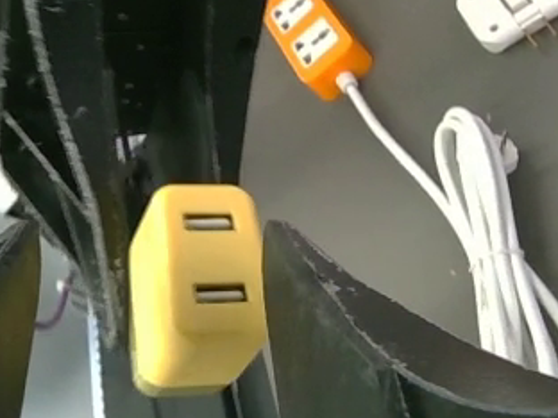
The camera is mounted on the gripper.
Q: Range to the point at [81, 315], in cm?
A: 63.4 cm
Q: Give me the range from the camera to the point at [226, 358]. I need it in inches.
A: 6.5 in
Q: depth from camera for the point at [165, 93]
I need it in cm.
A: 22.9 cm
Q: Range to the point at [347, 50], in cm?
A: 52.6 cm
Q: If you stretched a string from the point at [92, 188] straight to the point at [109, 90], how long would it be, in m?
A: 0.027 m
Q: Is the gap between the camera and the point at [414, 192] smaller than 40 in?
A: yes
